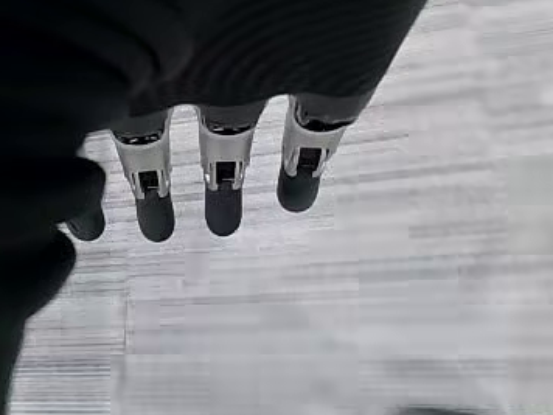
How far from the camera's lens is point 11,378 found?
0.07 m

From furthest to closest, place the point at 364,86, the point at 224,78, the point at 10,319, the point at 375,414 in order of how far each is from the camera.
1. the point at 375,414
2. the point at 364,86
3. the point at 224,78
4. the point at 10,319

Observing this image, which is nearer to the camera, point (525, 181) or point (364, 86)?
point (364, 86)

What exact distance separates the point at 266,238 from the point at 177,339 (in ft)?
0.56

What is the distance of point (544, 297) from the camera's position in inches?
23.78

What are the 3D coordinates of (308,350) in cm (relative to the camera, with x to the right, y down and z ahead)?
(3.7, 17.1, 58.9)

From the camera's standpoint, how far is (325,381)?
581mm

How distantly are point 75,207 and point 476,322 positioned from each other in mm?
602

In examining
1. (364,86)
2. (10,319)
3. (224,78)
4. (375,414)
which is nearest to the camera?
(10,319)

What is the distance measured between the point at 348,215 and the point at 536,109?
24.8 cm

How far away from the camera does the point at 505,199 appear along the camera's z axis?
63.2cm

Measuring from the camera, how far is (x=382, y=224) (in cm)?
62.3

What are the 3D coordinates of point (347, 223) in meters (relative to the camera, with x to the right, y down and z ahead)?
(0.083, 0.020, 0.624)

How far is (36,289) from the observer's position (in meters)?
0.06

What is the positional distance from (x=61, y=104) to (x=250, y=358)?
56.4 centimetres

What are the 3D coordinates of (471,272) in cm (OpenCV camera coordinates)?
(21.9, 7.7, 61.0)

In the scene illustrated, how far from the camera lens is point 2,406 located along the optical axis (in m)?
0.07

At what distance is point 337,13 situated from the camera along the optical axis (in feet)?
0.28

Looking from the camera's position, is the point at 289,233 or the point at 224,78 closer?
the point at 224,78

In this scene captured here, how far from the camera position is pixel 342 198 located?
2.070ft

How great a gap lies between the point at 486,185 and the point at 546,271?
0.375 feet

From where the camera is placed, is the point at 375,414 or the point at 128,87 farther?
the point at 375,414

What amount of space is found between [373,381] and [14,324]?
1.875 feet
